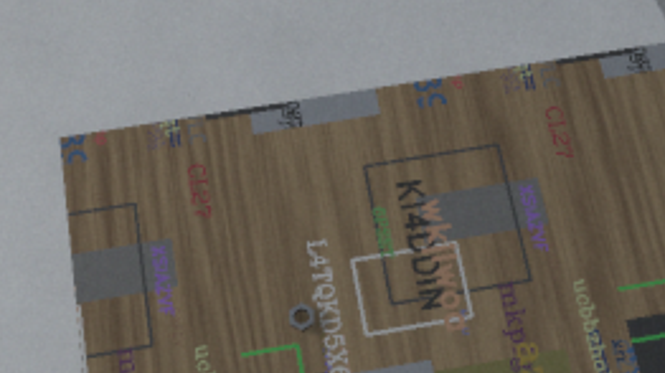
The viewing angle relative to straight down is 20 deg.
